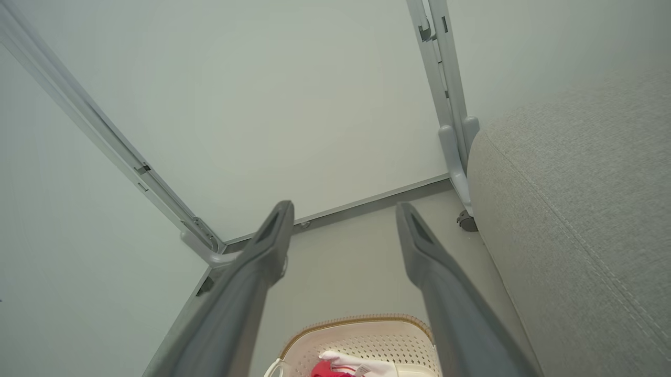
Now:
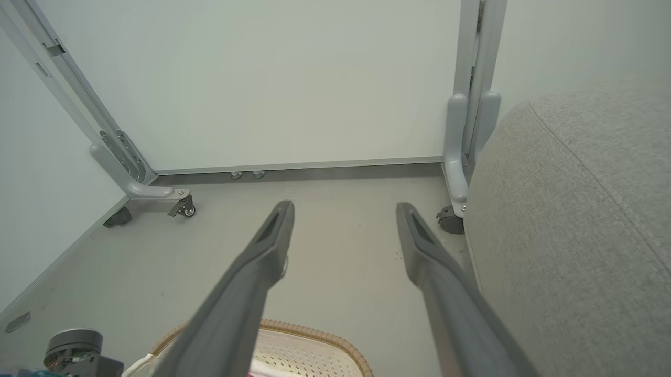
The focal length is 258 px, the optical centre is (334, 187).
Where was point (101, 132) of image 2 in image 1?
[181, 221]
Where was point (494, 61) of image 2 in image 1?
[462, 96]
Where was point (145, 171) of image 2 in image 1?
[217, 244]
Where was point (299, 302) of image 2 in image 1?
[367, 313]
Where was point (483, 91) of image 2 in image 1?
[462, 117]
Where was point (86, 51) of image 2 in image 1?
[166, 165]
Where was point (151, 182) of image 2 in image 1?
[223, 251]
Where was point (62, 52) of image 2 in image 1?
[147, 170]
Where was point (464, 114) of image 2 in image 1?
[454, 137]
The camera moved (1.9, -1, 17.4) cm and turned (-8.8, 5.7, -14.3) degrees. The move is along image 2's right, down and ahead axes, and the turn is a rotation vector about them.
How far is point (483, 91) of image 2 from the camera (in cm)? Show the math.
Same point in image 1: (462, 117)
Lens distortion: small
Corrected for the turn = (462, 117) rotated by (8.8, -5.7, 14.3) degrees = (454, 109)
Shift in x = 454 - 483 = -29 px
Pixels from centre = 454 - 334 = 120 px
Depth = (focal length * move right - pixels from centre * move ahead) / shift = (258 * 1.9 - 120 * 17.4) / (-29) = (490.2 - 2088) / (-29) = -1597.8 / (-29) = 55.1 cm
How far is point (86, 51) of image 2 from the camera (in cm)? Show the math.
Same point in image 1: (166, 165)
Lens distortion: too large to triangulate
Estimated depth ~ 63.6 cm
